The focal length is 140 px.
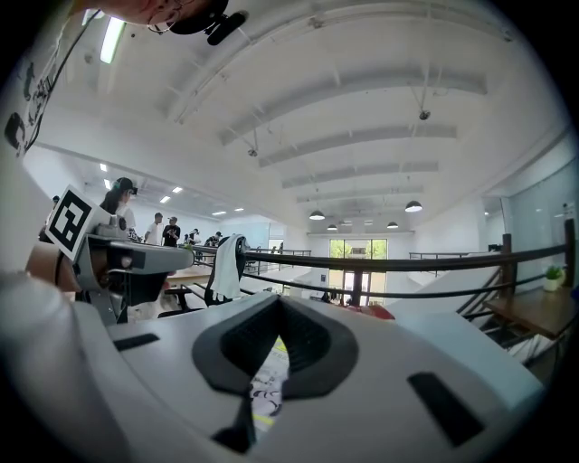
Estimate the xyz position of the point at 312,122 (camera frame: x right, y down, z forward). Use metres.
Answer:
(0.639, -2.413, 2.556)

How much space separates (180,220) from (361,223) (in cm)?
813.4

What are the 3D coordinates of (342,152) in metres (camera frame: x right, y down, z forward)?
(1.623, -2.172, 3.329)

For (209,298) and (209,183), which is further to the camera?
(209,183)

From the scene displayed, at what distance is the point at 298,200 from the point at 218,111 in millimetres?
4670

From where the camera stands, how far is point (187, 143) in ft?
7.854

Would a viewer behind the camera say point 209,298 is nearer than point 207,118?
Yes

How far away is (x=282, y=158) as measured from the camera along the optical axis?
3748 millimetres

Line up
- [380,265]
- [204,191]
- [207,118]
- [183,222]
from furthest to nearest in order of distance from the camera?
[183,222]
[204,191]
[207,118]
[380,265]

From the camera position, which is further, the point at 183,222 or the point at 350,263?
the point at 183,222

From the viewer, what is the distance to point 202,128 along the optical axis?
2403 millimetres

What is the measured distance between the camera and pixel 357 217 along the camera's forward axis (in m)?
5.901

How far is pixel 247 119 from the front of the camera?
2.376 metres

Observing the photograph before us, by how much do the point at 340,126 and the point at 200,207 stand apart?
20.408ft

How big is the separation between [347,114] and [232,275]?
348.4 cm

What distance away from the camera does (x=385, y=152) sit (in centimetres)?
297.1

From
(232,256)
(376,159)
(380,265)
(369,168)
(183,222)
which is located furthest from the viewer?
(183,222)

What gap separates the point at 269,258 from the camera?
1173 mm

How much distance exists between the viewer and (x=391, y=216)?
206.92 inches

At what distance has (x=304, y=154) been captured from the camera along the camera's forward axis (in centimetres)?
342.2

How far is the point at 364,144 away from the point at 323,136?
3.569 feet

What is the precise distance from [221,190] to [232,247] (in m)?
2.828

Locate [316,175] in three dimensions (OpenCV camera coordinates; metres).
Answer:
(1.152, -1.956, 4.630)
